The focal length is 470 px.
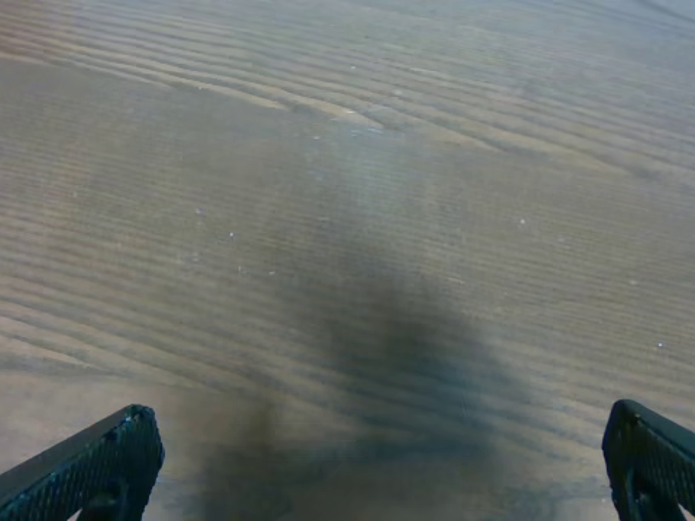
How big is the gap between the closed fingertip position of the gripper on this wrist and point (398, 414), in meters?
0.11

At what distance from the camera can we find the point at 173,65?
1.049ft

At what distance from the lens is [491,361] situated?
0.21 m

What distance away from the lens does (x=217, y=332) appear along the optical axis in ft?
0.71

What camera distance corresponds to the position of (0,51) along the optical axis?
1.039 feet

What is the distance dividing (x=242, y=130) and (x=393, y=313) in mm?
149

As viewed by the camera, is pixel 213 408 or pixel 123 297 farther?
pixel 123 297

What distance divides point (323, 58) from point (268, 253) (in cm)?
17.1

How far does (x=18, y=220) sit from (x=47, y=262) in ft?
0.11

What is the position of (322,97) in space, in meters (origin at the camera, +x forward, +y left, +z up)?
(0.310, 0.016, 0.107)

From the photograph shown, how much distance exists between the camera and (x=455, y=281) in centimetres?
23.7

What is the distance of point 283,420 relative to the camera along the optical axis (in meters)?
0.20

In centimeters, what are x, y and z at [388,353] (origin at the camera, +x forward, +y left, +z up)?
(21.3, -1.9, -4.3)

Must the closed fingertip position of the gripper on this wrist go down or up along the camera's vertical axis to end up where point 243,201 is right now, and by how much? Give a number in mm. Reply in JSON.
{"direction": "up", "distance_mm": 66}

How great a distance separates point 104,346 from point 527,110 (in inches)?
11.39

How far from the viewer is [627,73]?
1.146 feet

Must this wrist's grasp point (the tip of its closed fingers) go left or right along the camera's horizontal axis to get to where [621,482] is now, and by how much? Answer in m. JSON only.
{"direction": "right", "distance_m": 0.049}

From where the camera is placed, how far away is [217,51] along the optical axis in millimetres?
332

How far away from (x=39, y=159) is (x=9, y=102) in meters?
0.06

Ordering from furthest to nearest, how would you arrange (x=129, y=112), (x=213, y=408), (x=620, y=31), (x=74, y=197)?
(x=620, y=31) → (x=129, y=112) → (x=74, y=197) → (x=213, y=408)

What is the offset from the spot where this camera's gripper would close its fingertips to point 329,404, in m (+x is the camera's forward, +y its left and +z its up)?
(0.104, 0.011, -0.027)

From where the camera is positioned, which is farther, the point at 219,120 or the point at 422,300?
the point at 219,120

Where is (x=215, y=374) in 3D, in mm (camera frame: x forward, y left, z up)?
(204, 57, -49)

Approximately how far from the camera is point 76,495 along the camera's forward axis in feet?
0.24

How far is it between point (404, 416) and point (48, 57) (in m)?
0.32

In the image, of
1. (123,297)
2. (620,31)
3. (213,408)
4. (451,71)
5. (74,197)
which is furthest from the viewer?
(620,31)
